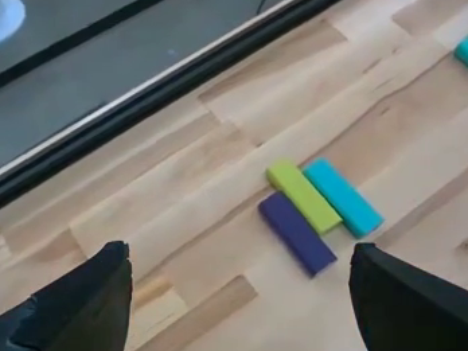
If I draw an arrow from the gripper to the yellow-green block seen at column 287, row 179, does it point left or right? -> right
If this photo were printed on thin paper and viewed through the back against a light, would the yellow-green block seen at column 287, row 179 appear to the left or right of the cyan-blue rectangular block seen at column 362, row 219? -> right
